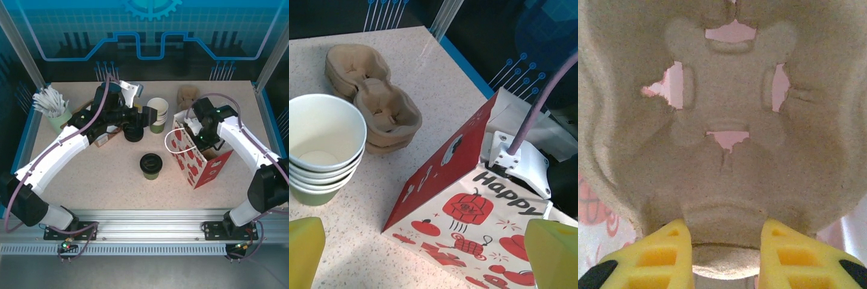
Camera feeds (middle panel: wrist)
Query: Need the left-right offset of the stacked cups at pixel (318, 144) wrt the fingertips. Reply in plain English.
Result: It comes to 14.2 cm to the left.
